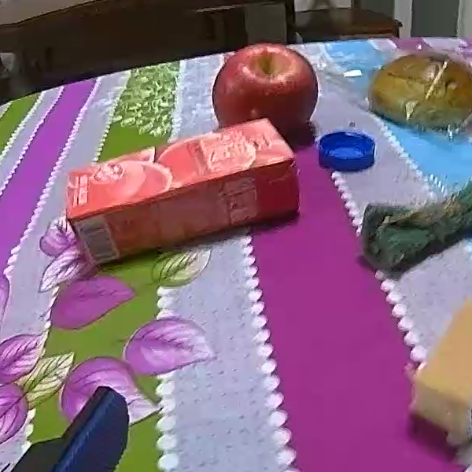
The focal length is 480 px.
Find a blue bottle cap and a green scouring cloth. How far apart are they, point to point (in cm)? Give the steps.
Blue bottle cap: at (343, 149), depth ≈ 34.5 cm
Green scouring cloth: at (400, 238), depth ≈ 24.2 cm
Gap in the image plane ≈ 7.4 cm
Depth gap = 34.5 - 24.2 = 10.3 cm
Total distance = sqrt(gap in the image plane^2 + depth gap^2) = sqrt(7.4^2 + 10.3^2) = 12.7 cm
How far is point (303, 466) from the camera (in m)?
0.174
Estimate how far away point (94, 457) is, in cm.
9.1
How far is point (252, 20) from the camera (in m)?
2.013
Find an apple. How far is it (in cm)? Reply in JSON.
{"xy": [264, 82], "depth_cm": 32.3}
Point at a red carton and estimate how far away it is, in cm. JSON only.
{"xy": [229, 178], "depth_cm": 25.9}
